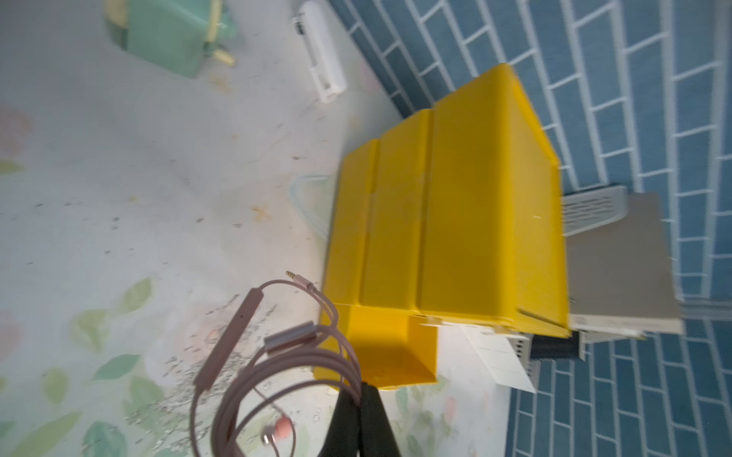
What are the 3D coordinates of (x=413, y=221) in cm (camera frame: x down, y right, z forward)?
(-2.1, 5.5, 25.0)

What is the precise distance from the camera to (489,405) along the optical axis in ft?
2.066

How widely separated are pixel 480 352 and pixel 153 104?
69.2cm

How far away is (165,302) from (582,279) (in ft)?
1.938

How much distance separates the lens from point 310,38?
0.337 m

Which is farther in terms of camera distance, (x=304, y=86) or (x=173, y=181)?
(x=304, y=86)

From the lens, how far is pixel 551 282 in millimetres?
252

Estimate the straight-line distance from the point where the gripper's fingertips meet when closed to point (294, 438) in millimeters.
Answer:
258

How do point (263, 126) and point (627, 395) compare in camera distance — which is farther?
point (627, 395)

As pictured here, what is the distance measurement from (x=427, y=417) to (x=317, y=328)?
1.529ft

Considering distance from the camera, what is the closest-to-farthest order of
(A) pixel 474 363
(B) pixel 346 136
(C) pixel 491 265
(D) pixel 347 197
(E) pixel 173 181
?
(C) pixel 491 265 → (E) pixel 173 181 → (D) pixel 347 197 → (B) pixel 346 136 → (A) pixel 474 363

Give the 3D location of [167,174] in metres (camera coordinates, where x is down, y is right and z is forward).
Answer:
(-0.060, -0.175, 0.235)

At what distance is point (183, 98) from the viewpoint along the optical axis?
0.816 feet

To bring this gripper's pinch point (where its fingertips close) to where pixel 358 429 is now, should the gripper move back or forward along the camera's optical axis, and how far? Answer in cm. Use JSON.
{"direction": "back", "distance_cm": 2.3}

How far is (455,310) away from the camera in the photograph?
199 mm

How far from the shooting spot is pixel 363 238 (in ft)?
0.977

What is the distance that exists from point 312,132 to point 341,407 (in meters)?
0.330

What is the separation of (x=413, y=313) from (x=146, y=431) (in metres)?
0.242

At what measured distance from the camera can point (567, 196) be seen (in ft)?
1.754

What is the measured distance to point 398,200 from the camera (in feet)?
0.896

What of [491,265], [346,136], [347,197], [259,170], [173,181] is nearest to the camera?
[491,265]

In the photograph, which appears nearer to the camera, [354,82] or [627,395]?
[354,82]

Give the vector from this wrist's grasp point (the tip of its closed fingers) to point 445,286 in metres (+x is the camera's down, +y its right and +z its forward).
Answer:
(-0.018, 0.073, 0.116)

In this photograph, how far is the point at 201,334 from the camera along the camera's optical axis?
0.242m

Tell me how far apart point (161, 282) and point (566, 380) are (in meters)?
0.947

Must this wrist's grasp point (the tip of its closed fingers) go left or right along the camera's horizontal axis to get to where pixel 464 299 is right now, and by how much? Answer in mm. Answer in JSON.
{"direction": "right", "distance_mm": 82}

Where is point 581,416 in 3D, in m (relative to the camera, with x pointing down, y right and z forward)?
(0.408, 0.572, 0.651)
